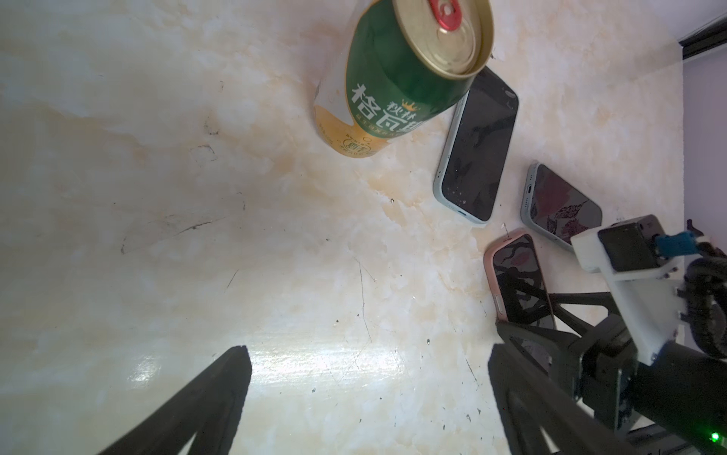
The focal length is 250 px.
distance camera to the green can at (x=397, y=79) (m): 0.108
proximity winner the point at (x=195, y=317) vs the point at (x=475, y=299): point at (x=195, y=317)
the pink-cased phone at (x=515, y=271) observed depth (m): 0.271
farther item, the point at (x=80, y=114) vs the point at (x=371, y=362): point at (x=371, y=362)
